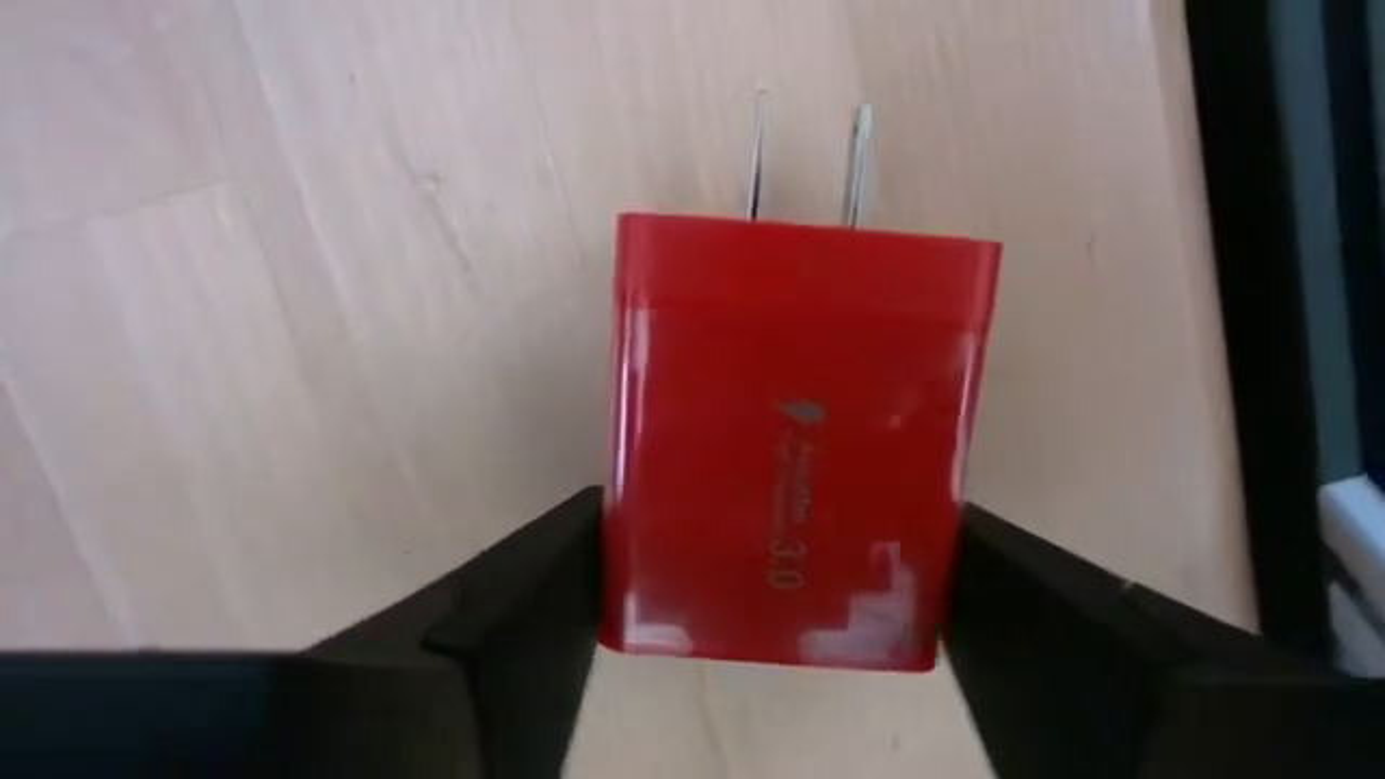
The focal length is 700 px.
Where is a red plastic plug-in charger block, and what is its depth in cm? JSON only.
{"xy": [790, 436], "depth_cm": 8.5}
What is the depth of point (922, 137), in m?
0.108
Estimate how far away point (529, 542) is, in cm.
8.4
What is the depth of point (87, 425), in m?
0.114
